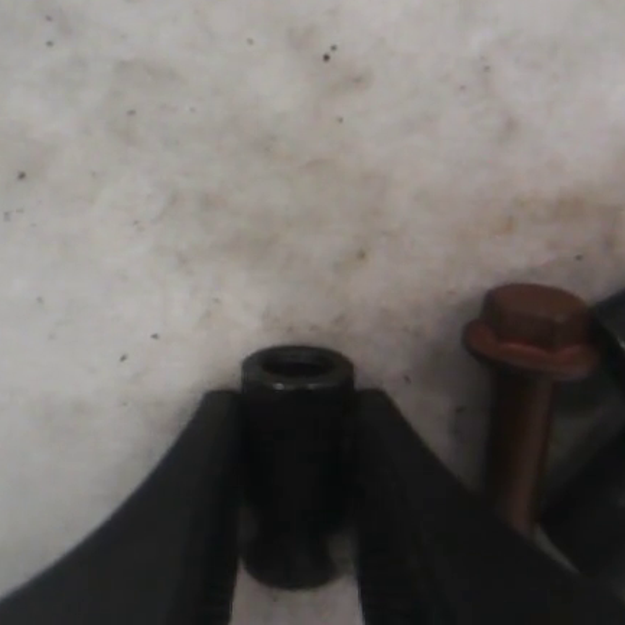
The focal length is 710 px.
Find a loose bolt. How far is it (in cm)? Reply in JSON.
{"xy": [530, 381], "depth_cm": 10.7}
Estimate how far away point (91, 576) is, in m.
0.067
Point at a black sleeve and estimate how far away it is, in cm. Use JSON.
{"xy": [296, 468], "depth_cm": 10.5}
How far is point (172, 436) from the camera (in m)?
0.121
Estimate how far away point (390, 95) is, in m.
0.110
